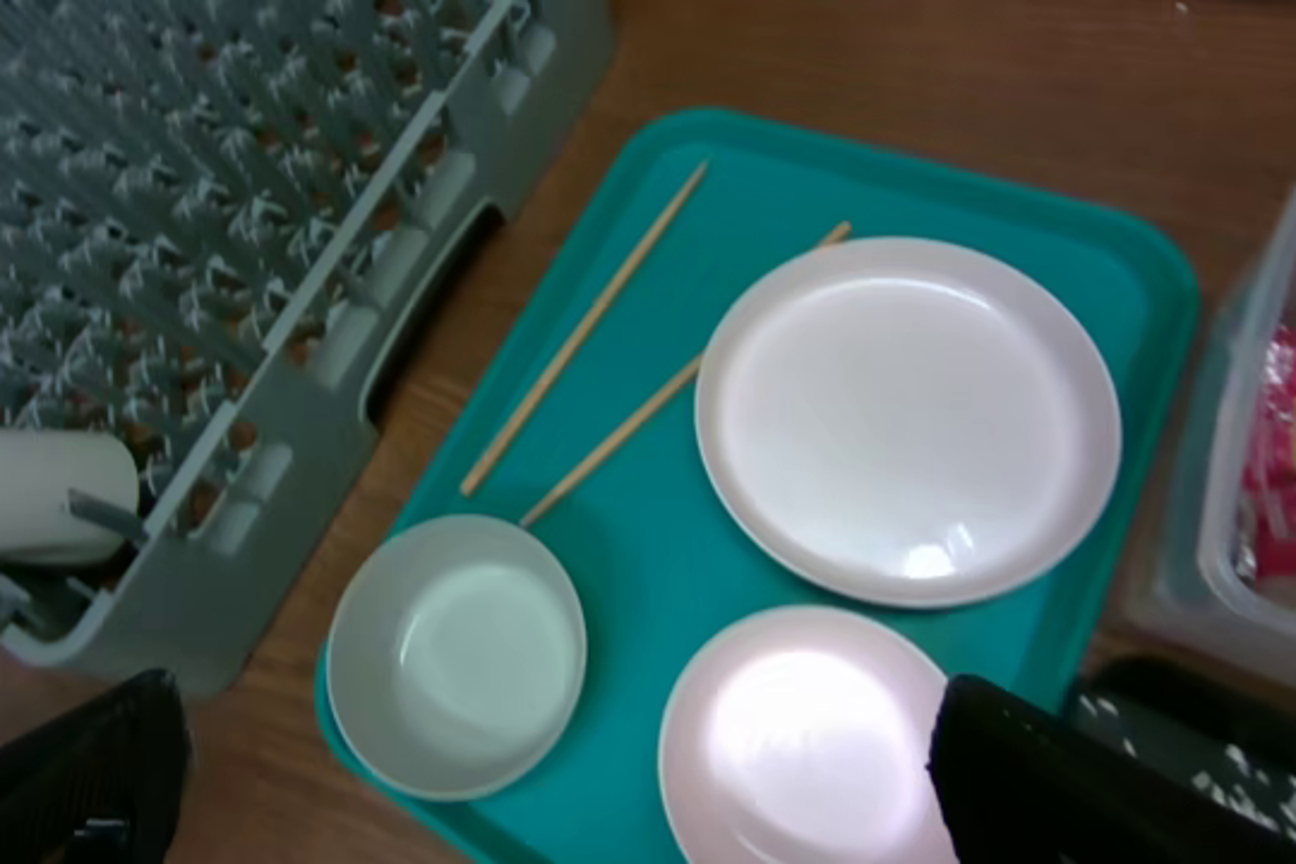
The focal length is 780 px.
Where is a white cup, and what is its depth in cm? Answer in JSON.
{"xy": [13, 490], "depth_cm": 36.6}
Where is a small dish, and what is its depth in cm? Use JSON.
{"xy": [805, 735], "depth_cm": 32.5}
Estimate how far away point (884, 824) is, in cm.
30.6
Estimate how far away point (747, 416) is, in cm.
39.1
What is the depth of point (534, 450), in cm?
42.0
